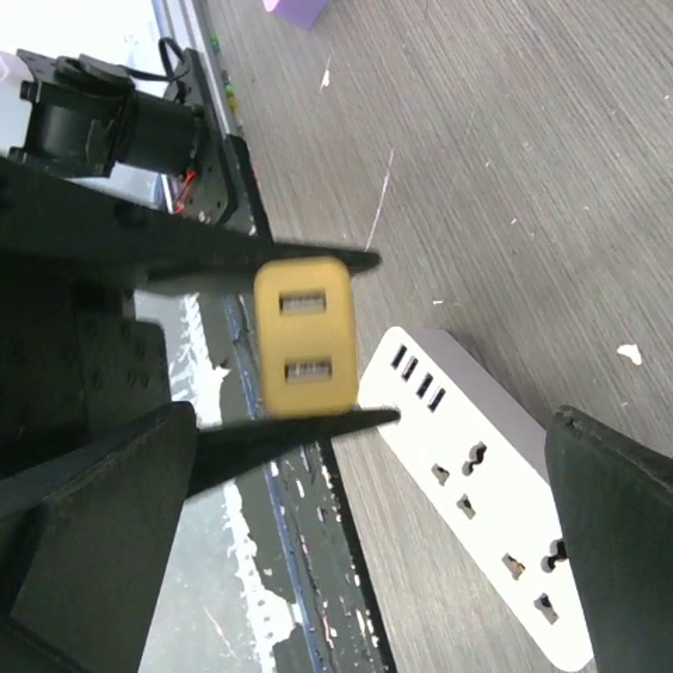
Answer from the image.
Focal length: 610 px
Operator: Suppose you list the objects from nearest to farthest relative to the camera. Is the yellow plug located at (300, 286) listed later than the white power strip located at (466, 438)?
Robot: No.
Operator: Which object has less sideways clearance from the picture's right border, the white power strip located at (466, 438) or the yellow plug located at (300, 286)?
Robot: The white power strip.
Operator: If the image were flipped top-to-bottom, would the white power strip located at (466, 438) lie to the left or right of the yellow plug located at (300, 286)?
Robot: Right.
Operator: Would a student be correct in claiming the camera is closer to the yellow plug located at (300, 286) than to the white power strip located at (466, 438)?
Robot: Yes.
